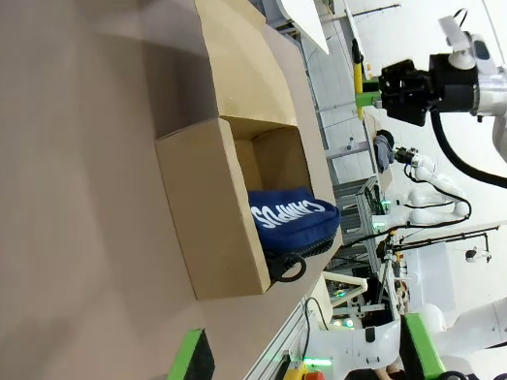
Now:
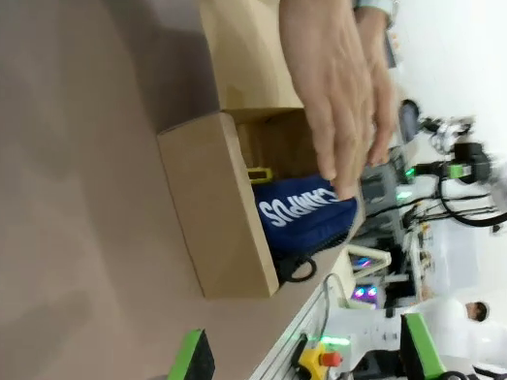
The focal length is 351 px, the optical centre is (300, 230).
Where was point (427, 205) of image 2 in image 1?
[402, 234]
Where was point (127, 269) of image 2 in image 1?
[126, 262]
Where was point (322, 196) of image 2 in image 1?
[306, 207]
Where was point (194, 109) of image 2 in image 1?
[188, 120]
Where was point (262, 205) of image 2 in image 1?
[253, 209]
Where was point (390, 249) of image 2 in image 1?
[366, 278]
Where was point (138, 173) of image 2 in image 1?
[138, 173]
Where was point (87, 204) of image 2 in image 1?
[91, 195]
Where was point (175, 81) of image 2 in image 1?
[172, 94]
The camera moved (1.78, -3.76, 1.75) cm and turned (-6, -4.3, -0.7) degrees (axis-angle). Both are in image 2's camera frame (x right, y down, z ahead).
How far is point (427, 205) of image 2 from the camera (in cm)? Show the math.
Match in image 1: (402, 234)
Lens distortion: too large to triangulate
Depth by eye ≈ 273.9 cm
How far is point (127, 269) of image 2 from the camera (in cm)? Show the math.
Match in image 1: (126, 262)
Lens distortion: too large to triangulate
Depth by eye ≈ 28.0 cm
